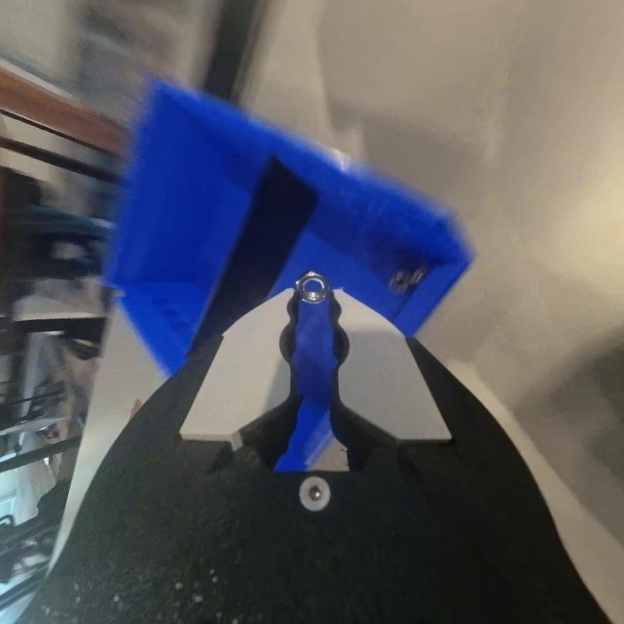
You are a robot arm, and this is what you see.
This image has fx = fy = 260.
pixel (467, 26) → pixel (54, 520) length (cm) = 405
measured depth of pixel (260, 146) (cm) = 21
measured distance pixel (260, 146) to pixel (251, 354) (cm) = 19
